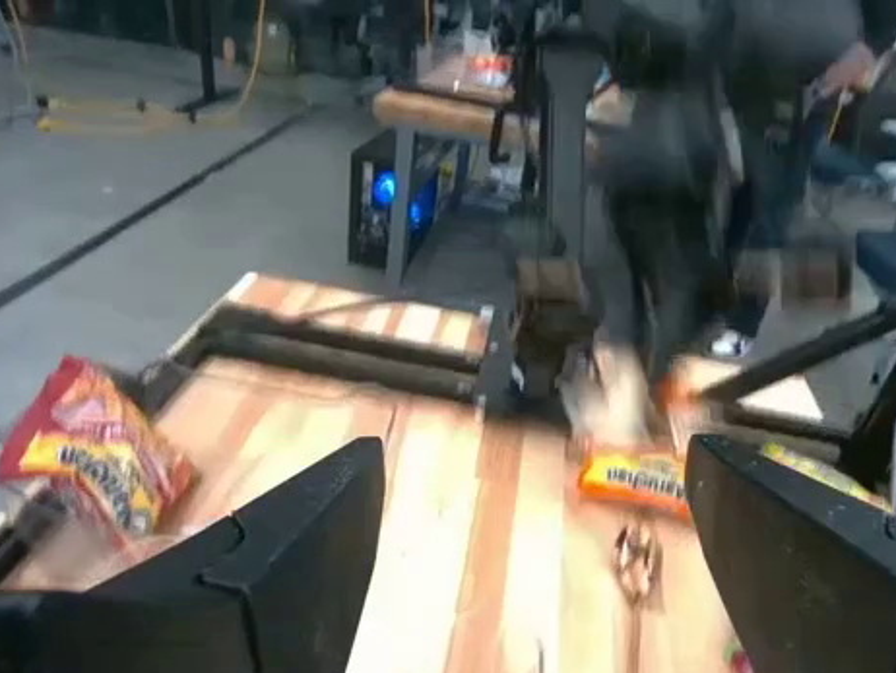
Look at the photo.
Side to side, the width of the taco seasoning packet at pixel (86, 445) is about 12.0 cm.
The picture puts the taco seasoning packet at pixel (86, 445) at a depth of 44.6 cm.
